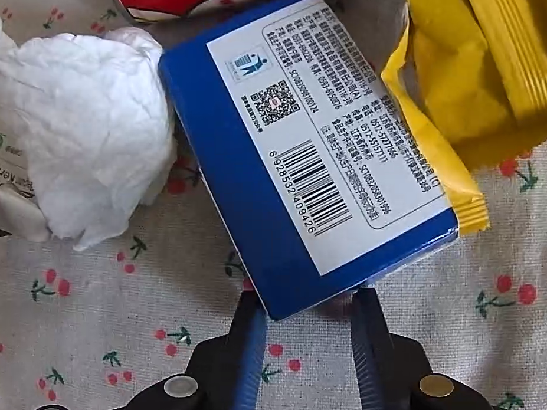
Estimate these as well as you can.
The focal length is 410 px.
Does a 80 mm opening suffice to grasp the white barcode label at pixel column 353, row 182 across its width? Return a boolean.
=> True
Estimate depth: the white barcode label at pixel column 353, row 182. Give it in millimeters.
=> 105
